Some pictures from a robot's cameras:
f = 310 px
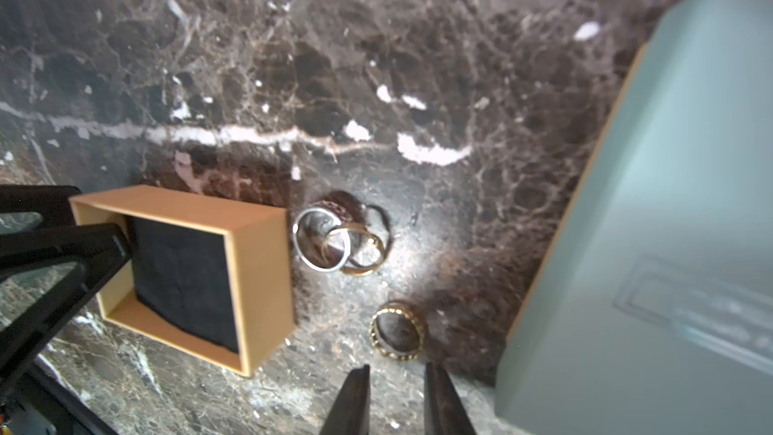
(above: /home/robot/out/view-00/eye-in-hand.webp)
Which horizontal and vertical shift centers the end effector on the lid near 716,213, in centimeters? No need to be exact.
5 right; 7 up

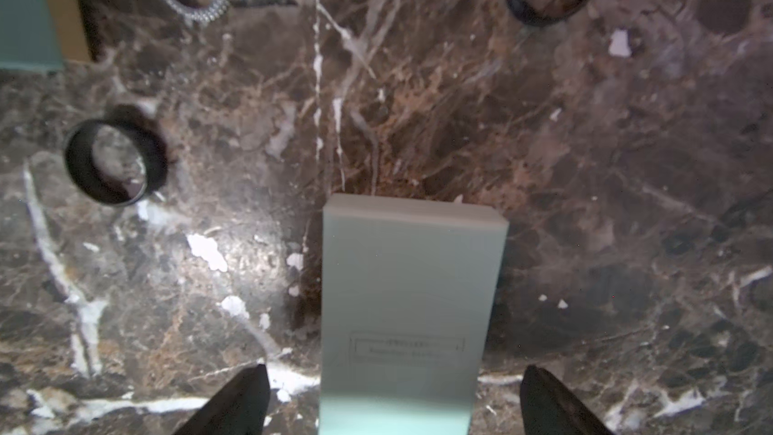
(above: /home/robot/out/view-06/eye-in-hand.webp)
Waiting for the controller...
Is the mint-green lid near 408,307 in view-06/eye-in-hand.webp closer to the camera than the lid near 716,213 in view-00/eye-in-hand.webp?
no

